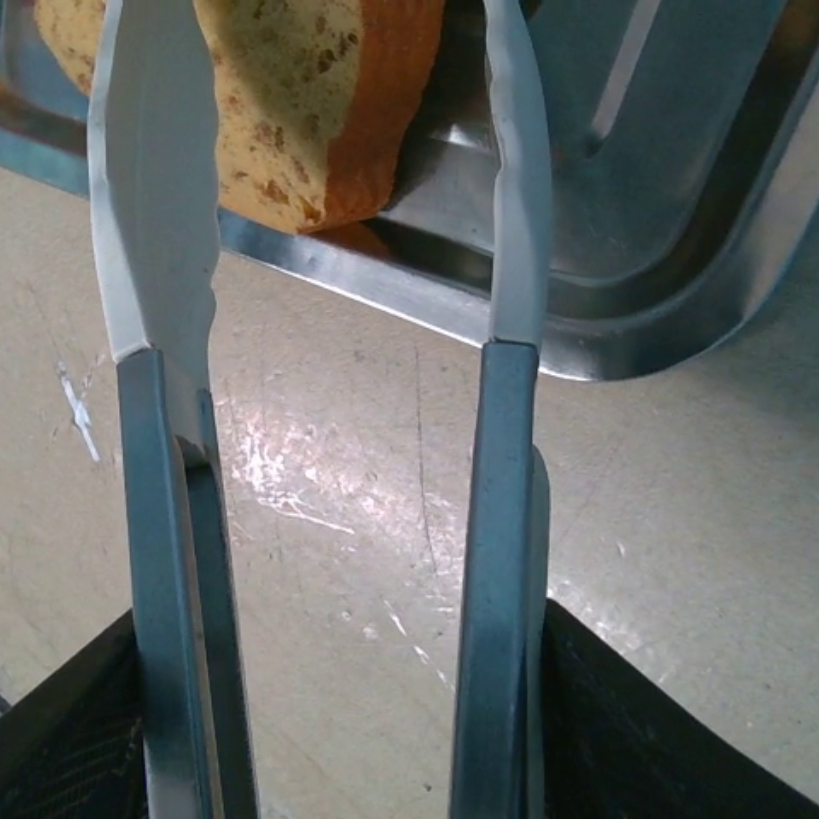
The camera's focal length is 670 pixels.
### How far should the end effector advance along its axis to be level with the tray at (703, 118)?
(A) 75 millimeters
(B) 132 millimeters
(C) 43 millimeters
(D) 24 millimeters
A

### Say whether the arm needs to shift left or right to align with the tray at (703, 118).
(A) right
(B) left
A

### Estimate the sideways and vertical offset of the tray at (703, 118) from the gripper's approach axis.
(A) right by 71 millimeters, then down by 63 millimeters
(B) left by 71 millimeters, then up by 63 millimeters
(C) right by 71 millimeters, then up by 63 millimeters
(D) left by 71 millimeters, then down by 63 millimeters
C

